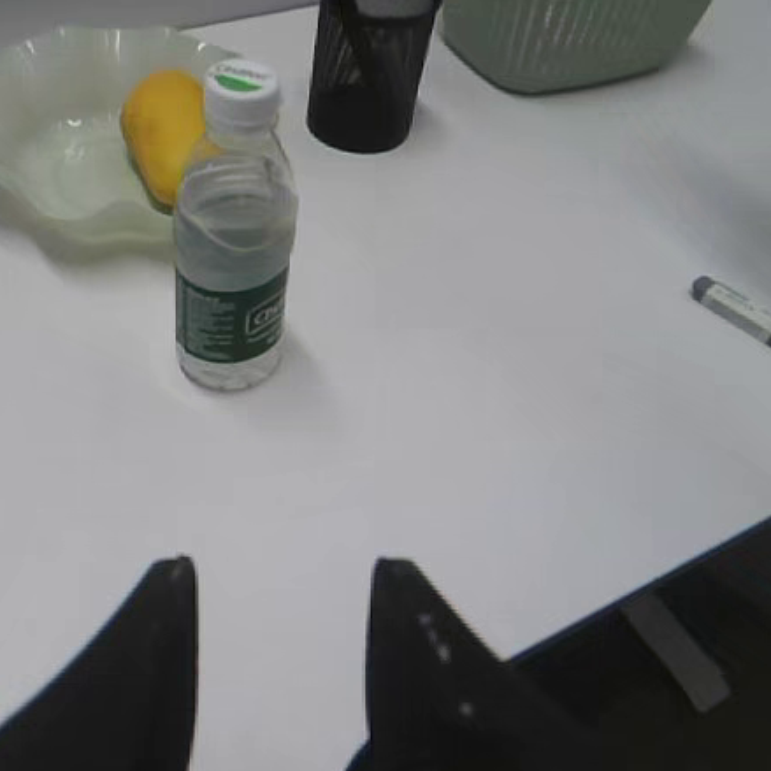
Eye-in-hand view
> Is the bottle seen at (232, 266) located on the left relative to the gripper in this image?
yes
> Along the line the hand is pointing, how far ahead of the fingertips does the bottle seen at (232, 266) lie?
about 11.3 inches
